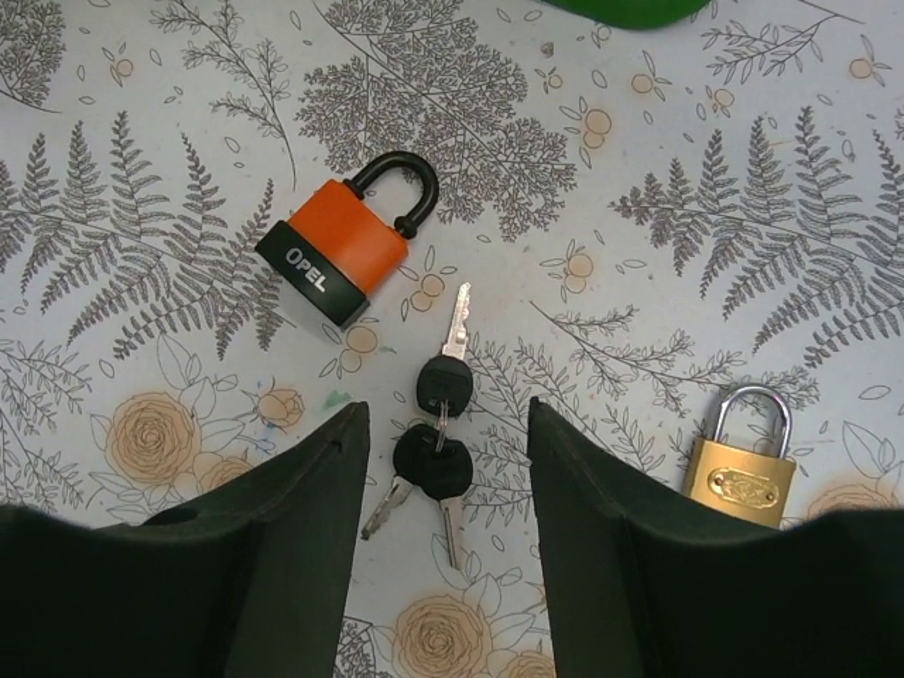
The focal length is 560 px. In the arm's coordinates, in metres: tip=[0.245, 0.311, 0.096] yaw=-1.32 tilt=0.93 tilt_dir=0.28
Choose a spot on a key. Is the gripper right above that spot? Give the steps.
Key: at (444, 380)
Going straight down, the gripper lands at: (459, 403)
Gap right in the image ≈ -0.006 m
Gap up in the image ≈ 0.010 m
Image right, in the arm's axes = (cos(yaw), sin(yaw)) = (cos(-1.32), sin(-1.32)) = (0.248, -0.969)
Image up, in the arm's axes = (-sin(yaw), cos(yaw)) = (0.969, 0.248)
Move = gap right × image right + gap up × image up = -0.006 × (0.248, -0.969) + 0.010 × (0.969, 0.248) = (0.008, 0.008) m
Target = tip + move = (0.245, 0.311) + (0.008, 0.008) = (0.253, 0.319) m
Length of the move = √(0.008² + 0.008²) = 0.011 m
Lined up (within 0.02 m)? 0.011 < 0.02, so yes
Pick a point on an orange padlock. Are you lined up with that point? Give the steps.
Orange padlock: at (334, 247)
Going straight down, the gripper lands at: (459, 403)
Gap right in the image ≈ -0.046 m
Gap up in the image ≈ 0.059 m
Image right, in the arm's axes = (cos(yaw), sin(yaw)) = (cos(-1.32), sin(-1.32)) = (0.248, -0.969)
Image up, in the arm's axes = (-sin(yaw), cos(yaw)) = (0.969, 0.248)
Move = gap right × image right + gap up × image up = -0.046 × (0.248, -0.969) + 0.059 × (0.969, 0.248) = (0.046, 0.059) m
Target = tip + move = (0.245, 0.311) + (0.046, 0.059) = (0.291, 0.370) m
Length of the move = √(0.046² + 0.059²) = 0.075 m
Lined up (within 0.02 m)? 0.075 ≥ 0.02, so no
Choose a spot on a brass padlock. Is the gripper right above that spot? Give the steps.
Brass padlock: at (742, 483)
Going straight down, the gripper lands at: (459, 403)
Gap right in the image ≈ 0.109 m
Gap up in the image ≈ -0.030 m
Image right, in the arm's axes = (cos(yaw), sin(yaw)) = (cos(-1.32), sin(-1.32)) = (0.248, -0.969)
Image up, in the arm's axes = (-sin(yaw), cos(yaw)) = (0.969, 0.248)
Move = gap right × image right + gap up × image up = 0.109 × (0.248, -0.969) + (-0.030) × (0.969, 0.248) = (-0.002, -0.113) m
Target = tip + move = (0.245, 0.311) + (-0.002, -0.113) = (0.243, 0.198) m
Length of the move = √((-0.002)² + (-0.113)²) = 0.113 m
Lined up (within 0.02 m)? 0.113 ≥ 0.02, so no
